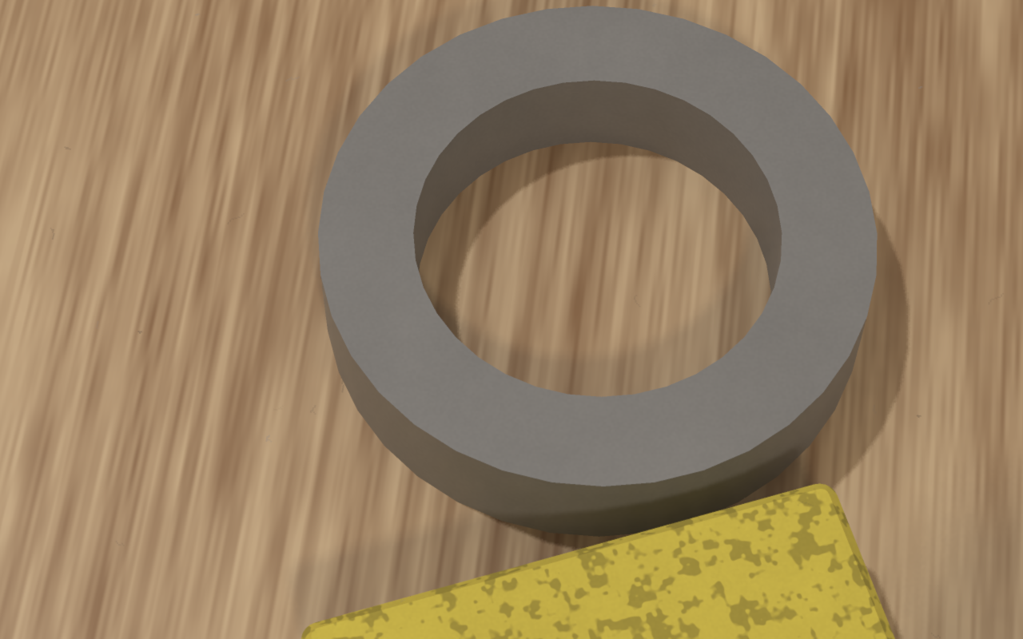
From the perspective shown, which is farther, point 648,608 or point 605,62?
point 605,62

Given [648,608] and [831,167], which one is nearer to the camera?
[648,608]

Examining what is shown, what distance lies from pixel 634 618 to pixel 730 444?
1.74 inches

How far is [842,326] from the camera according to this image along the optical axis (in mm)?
497

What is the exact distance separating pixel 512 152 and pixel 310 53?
54 millimetres

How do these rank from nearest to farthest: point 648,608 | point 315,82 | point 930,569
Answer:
point 648,608 < point 930,569 < point 315,82

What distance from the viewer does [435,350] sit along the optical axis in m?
0.494

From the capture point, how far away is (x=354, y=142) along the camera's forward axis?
1.699 feet

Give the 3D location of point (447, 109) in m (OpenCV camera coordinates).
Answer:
(-0.014, -0.045, 0.522)

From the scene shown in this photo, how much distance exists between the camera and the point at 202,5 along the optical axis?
0.564 metres

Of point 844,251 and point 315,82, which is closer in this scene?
point 844,251

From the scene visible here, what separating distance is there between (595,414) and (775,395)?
3.6 centimetres

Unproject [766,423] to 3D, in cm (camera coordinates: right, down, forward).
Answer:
(5.0, 2.1, 48.6)

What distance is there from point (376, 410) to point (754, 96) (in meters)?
0.106

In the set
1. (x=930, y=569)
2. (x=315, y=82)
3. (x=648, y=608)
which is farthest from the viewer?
(x=315, y=82)

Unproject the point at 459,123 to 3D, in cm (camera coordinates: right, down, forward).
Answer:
(-1.1, -4.1, 52.0)

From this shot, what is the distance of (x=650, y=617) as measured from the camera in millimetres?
460

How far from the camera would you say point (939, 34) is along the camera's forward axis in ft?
1.842

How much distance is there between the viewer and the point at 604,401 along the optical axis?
488mm

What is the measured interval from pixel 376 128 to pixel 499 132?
29 millimetres

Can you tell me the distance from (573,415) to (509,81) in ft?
0.266

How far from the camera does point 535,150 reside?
21.48 inches

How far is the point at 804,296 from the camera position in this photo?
50.0 cm
